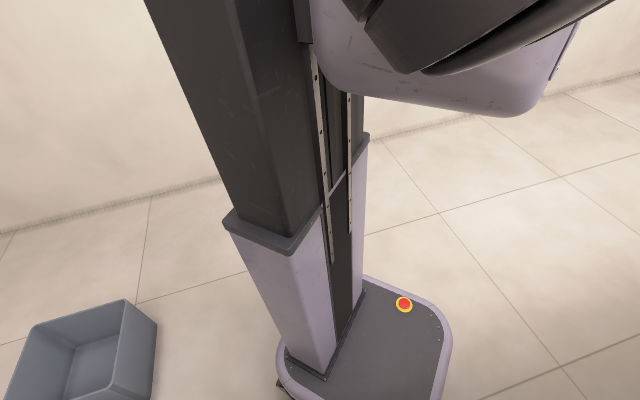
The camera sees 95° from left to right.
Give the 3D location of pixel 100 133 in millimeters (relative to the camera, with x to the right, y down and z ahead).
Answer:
(-1024, -310, 1373)

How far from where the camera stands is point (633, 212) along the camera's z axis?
1.332m

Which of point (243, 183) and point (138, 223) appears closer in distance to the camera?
point (243, 183)

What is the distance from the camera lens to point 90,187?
1.541m

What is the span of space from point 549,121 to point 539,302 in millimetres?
1325

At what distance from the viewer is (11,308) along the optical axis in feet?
4.120

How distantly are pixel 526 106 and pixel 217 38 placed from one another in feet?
0.706

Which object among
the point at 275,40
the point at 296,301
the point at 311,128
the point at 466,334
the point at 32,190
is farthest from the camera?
the point at 32,190

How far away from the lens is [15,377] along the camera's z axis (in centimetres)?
85.9

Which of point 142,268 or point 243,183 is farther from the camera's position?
point 142,268

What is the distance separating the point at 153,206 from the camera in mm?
1619

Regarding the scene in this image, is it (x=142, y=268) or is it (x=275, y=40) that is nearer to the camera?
(x=275, y=40)

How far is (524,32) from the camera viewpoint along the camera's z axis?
5.4 centimetres

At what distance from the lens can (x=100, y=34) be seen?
3.700 ft

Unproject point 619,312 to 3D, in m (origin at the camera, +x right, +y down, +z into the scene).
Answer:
(1.064, 0.400, 1.045)

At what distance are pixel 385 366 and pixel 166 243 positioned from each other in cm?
115.3

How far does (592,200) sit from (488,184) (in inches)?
17.63

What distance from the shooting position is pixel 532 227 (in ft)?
4.335

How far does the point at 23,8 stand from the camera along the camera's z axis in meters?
1.020

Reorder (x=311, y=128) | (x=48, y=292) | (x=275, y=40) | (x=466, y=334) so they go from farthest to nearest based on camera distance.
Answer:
(x=48, y=292) → (x=466, y=334) → (x=311, y=128) → (x=275, y=40)

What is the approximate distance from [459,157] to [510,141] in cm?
35.4

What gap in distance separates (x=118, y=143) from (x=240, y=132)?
4.905 ft

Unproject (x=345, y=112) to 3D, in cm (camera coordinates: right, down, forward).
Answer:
(3.2, -11.1, 37.2)
